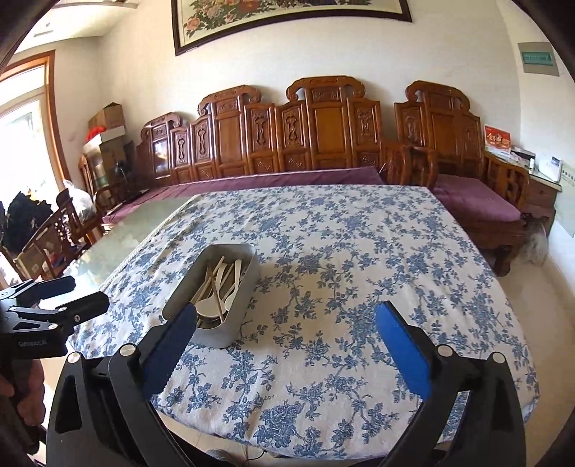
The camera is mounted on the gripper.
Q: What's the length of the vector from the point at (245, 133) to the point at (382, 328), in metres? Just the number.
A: 1.586
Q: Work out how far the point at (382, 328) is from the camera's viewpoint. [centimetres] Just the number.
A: 10.2
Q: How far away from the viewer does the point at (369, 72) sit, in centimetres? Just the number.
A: 106.8
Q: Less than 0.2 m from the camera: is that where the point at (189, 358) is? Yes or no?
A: no
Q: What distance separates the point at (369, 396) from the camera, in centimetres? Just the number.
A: 21.5
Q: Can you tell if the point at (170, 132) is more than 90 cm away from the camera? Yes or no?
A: yes
